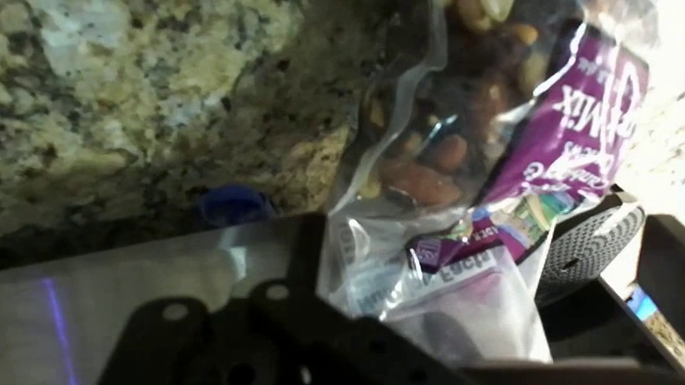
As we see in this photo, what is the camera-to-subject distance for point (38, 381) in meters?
0.154

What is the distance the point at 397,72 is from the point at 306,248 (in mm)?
58

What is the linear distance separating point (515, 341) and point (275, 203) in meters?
0.113

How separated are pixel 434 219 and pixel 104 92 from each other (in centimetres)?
10.4

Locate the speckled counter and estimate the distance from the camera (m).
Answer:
(70,53), 0.160 m

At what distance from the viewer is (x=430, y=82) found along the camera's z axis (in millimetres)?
153

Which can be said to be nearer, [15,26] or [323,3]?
[15,26]

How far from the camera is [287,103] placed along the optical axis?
0.679 feet

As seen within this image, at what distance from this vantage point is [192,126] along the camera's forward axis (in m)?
0.197

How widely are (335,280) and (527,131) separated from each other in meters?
0.070

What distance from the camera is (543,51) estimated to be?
0.149 m

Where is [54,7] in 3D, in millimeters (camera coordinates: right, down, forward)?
(-72, -47, 149)

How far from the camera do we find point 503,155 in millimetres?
158

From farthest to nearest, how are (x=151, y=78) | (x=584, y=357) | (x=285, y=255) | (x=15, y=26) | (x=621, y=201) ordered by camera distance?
(x=584, y=357) → (x=621, y=201) → (x=285, y=255) → (x=151, y=78) → (x=15, y=26)

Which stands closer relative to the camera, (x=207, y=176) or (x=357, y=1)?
(x=357, y=1)

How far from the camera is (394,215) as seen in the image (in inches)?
6.46

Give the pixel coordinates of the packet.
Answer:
(469, 133)

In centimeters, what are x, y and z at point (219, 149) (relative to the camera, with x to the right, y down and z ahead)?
(-4.4, -1.6, 21.0)

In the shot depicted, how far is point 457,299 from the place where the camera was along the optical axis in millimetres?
199
